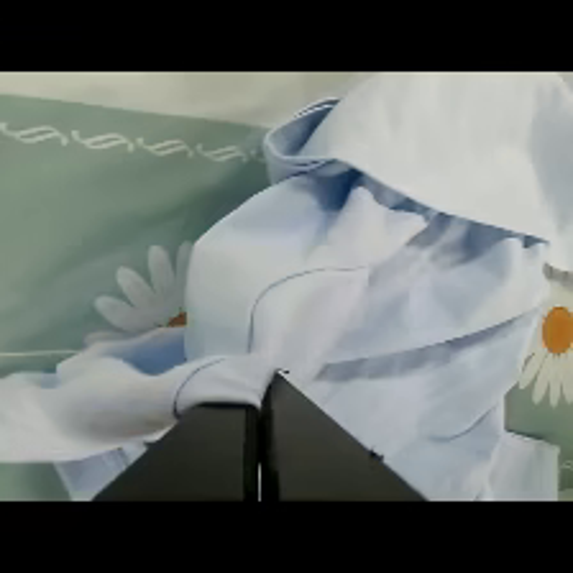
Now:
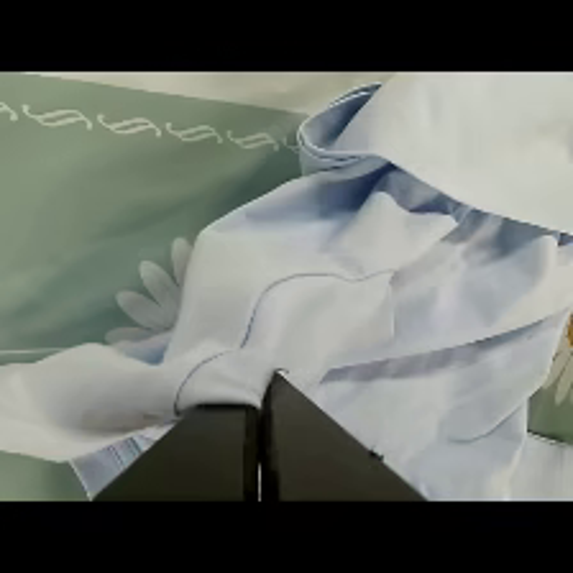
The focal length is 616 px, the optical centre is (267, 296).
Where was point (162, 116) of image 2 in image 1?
[134, 131]
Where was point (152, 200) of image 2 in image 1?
[126, 211]
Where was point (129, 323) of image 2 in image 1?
[107, 326]
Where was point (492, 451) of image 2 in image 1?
[470, 449]
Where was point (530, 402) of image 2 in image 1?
[506, 400]
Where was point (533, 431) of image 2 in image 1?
[510, 429]
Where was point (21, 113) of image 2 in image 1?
[1, 130]
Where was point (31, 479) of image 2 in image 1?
[15, 481]
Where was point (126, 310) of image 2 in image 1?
[104, 315]
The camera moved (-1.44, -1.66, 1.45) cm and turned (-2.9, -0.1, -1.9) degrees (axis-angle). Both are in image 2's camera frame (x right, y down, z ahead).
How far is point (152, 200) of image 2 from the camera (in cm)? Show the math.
In image 1: (126, 211)
Lens distortion: small
Without the rotation = (126, 211) rotated by (2.9, 0.1, 1.9) degrees = (129, 174)
Shift in y = 174 − 200 = -26 px
Pixels from centre = 174 − 296 = -122 px
Depth = (focal length × move down − pixels from centre × move ahead) / shift = (616 × (-1.66) − (-122) × 1.45) / (-26) = (-1022.56 − (-176.9)) / (-26) = -845.66 / (-26) = 32.5 cm
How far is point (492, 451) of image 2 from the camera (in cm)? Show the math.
In image 1: (470, 449)
Lens distortion: small
Without the rotation = (470, 449) rotated by (2.9, 0.1, 1.9) degrees = (464, 423)
Shift in x = 464 − 492 = -28 px
Pixels from centre = 464 − 267 = 197 px
Depth = (focal length × move right − pixels from centre × move ahead) / shift = (616 × (-1.44) − 197 × 1.45) / (-28) = (-887.04 − 285.65) / (-28) = -1172.69 / (-28) = 41.9 cm
